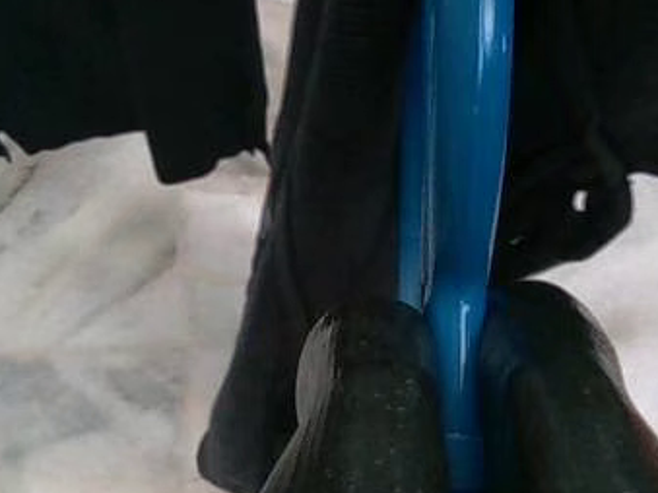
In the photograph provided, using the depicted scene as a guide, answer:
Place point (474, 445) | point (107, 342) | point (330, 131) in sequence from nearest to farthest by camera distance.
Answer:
point (474, 445), point (330, 131), point (107, 342)

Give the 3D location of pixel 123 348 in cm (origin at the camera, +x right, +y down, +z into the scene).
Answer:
(-23.1, 11.6, 90.5)

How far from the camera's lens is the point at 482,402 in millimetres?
85

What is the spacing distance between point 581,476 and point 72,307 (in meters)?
0.932

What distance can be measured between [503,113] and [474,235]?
0.015 m

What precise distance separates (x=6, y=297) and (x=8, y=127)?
0.273 metres

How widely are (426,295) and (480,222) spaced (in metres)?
0.015

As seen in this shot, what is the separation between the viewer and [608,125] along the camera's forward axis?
0.133 meters

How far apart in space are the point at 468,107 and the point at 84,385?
0.863 meters

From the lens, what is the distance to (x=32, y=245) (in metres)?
0.981

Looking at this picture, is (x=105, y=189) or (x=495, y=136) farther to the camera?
(x=105, y=189)

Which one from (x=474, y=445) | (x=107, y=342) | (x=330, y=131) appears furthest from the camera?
(x=107, y=342)

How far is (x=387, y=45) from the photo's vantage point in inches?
4.49

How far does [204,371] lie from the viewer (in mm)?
887

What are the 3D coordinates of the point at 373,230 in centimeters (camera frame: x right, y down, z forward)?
(0.8, -0.3, 14.1)

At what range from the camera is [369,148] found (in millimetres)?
130

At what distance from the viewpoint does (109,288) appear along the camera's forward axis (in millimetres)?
945

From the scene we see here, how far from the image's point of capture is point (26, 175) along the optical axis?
1035 mm

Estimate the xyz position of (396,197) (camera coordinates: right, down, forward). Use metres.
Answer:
(0.012, -0.008, 0.135)

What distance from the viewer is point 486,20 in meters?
0.088

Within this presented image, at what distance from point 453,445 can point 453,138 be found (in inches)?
1.36

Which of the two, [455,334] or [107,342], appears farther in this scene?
[107,342]
